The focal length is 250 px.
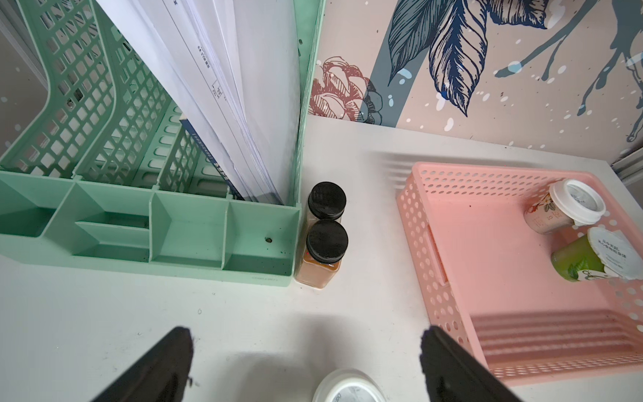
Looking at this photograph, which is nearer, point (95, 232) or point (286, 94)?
point (95, 232)

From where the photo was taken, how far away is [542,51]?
44.5 cm

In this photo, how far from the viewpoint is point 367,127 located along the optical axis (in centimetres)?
51.7

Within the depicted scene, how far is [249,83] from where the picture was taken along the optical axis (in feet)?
0.800

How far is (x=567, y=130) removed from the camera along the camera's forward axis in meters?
0.573

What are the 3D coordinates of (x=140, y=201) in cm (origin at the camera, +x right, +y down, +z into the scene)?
(-21.1, 0.0, 27.6)

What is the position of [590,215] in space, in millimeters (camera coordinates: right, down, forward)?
(390, 19, 387)

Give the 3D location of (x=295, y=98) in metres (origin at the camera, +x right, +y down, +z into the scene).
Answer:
(-0.044, -0.159, 0.404)

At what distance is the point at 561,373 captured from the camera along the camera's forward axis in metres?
0.288

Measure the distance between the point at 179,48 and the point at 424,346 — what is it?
22.5 cm

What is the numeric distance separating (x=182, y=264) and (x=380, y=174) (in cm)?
34.0

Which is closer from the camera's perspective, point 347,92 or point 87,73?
point 87,73

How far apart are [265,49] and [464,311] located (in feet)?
1.124

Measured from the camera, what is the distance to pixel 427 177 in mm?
388

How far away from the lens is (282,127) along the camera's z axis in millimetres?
356

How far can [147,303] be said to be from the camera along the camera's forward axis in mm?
286

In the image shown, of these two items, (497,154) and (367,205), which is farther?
(497,154)

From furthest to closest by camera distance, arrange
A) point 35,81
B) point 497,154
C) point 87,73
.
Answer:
point 497,154 > point 35,81 > point 87,73

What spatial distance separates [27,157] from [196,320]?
0.876ft

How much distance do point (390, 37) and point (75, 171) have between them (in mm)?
469

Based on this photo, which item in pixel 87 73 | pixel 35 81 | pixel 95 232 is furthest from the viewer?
pixel 35 81

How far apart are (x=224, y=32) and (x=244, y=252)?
24.3 cm

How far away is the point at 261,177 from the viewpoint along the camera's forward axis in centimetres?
30.5
